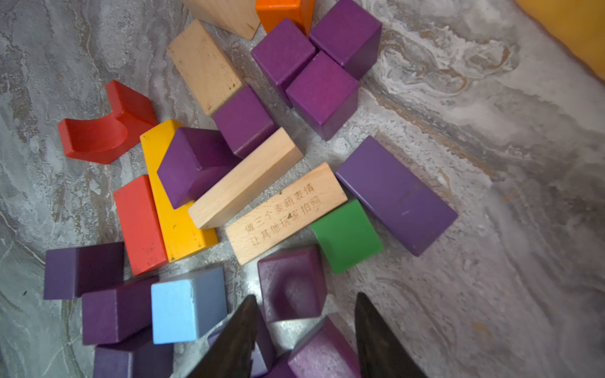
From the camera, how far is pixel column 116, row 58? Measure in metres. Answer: 0.193 meters
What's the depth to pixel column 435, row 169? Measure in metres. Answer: 0.126 meters
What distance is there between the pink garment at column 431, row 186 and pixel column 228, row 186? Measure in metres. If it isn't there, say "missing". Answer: missing
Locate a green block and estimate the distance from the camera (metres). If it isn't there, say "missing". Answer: column 347, row 235, 0.118 meters
